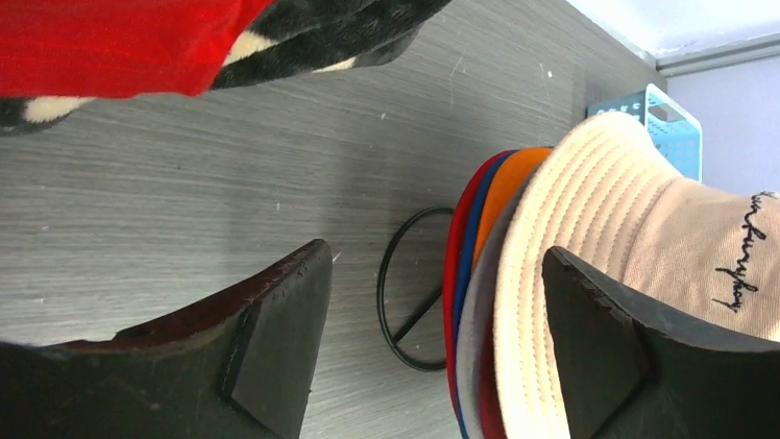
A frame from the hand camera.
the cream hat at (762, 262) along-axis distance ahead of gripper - 2.0 cm
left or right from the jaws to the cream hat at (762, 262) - Right
